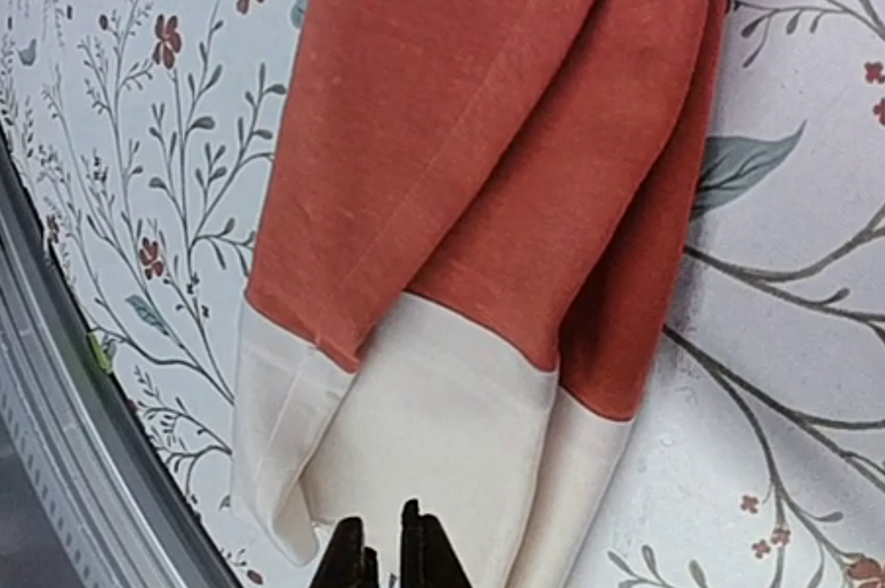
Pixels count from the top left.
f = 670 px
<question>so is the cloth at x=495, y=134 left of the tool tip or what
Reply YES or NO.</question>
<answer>NO</answer>
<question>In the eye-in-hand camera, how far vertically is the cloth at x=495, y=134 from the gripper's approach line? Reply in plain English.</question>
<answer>Just 4.6cm up.</answer>
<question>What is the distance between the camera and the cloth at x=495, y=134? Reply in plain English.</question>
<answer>It's roughly 12.1cm from the lens.</answer>
